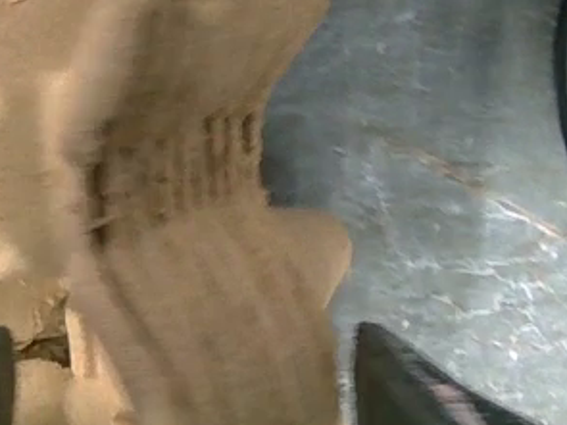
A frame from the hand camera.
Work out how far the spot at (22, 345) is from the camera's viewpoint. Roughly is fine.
6 in.
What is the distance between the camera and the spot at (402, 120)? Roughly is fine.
8 in.
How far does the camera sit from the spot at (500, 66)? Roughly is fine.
7 in.
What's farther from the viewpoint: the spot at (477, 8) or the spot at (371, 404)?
The spot at (477, 8).
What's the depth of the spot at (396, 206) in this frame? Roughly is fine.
8 in.
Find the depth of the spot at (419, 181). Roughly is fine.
8 in.
